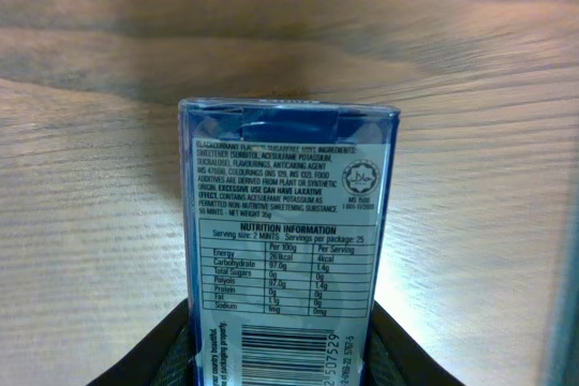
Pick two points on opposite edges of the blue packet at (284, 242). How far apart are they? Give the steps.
Actual size ≈ 3.7 cm
Endpoints: (186, 242), (381, 242)
Size in pixels = 381 - 186 = 195 px
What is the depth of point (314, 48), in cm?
10.8
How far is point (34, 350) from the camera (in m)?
0.143
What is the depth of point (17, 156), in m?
0.116
